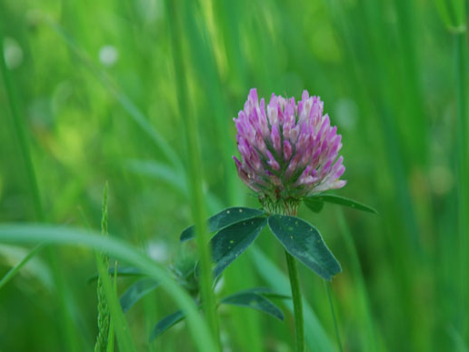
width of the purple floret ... 0.025 metres.
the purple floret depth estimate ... 0.201 metres.
